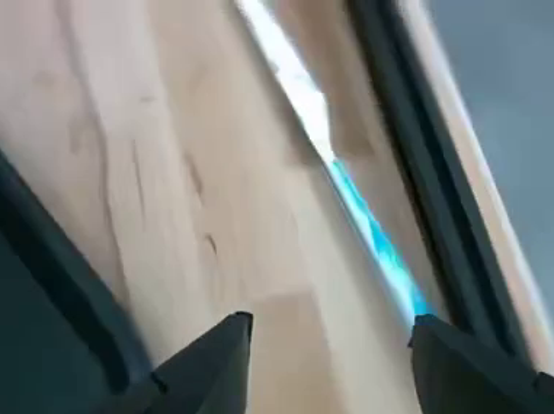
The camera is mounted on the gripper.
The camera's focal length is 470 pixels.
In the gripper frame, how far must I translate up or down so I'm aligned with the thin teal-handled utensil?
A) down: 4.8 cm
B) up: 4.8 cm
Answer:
B)
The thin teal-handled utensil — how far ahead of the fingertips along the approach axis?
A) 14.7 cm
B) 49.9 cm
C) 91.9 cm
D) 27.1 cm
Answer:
A)
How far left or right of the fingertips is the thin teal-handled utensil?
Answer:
Left: 0.6 cm
